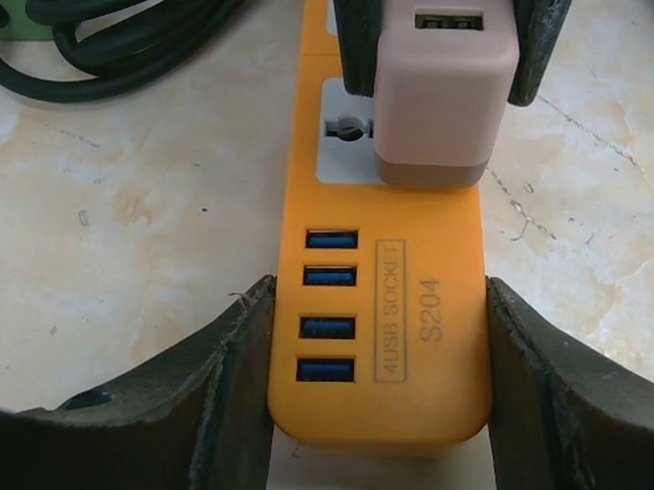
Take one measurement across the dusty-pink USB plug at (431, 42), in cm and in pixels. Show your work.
Physical span: about 2.5 cm
Endpoints: (379, 38), (519, 49)
Apparent span = sqrt((519 - 379)^2 + (49 - 38)^2) = 140 px
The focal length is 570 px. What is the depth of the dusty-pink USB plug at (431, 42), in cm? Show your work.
Depth = focal length * physical span / apparent span = 570 * 2.5 / 140 = 10.2 cm
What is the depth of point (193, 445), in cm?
7.5
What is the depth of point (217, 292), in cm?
16.3
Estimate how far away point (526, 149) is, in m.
0.19
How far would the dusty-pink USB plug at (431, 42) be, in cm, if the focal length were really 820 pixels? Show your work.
Depth = focal length * physical span / apparent span = 820 * 2.5 / 140 = 14.6 cm
